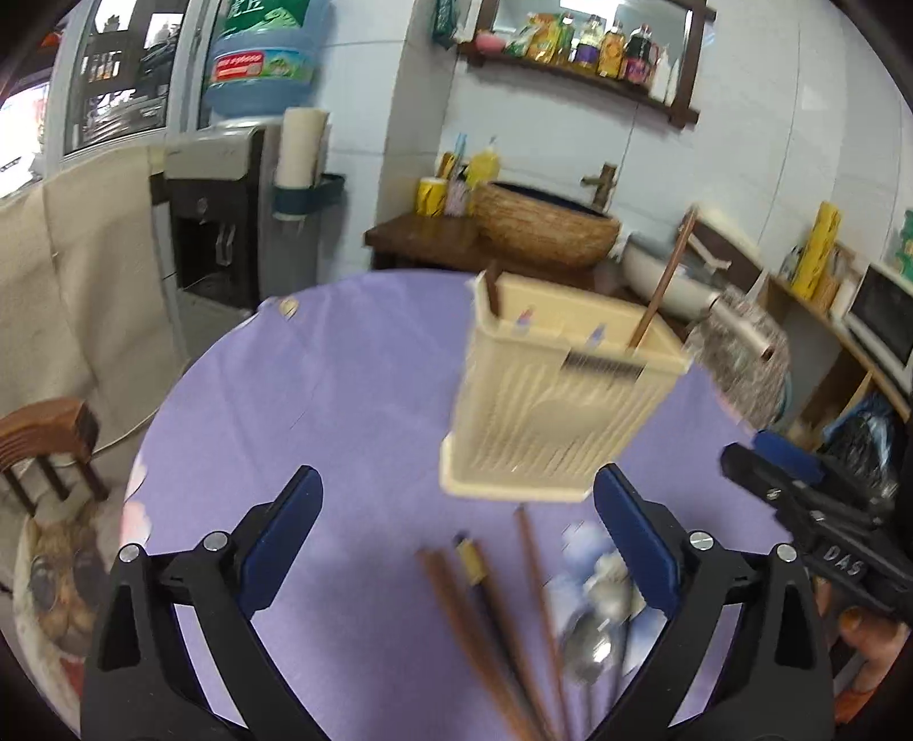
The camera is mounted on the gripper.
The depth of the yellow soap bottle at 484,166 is 948 mm.
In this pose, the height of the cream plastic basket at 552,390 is 152 mm.
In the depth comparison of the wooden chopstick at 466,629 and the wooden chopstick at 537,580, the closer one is the wooden chopstick at 466,629.
